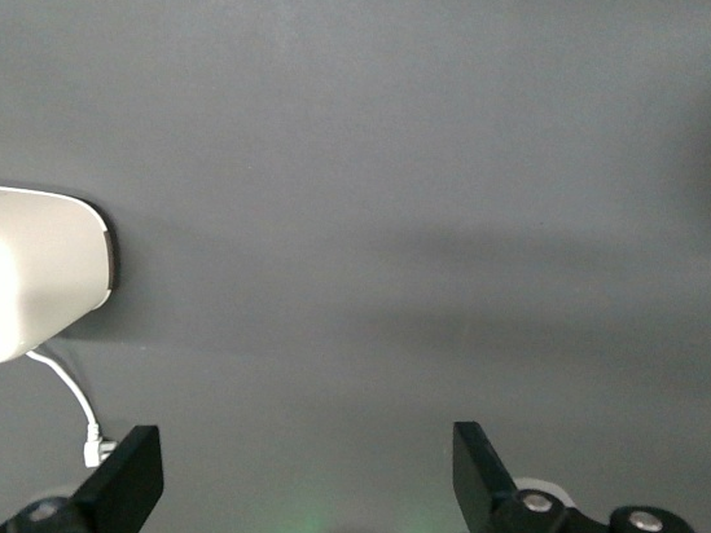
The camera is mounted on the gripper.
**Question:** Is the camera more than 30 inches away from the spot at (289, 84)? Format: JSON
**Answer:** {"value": false}

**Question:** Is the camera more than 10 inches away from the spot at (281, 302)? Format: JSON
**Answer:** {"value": true}

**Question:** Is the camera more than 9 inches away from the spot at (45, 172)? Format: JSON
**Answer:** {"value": true}

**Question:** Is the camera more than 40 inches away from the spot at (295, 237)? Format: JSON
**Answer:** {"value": false}

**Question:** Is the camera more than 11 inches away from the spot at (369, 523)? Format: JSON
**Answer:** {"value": true}

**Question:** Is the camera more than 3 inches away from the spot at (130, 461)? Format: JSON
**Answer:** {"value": true}

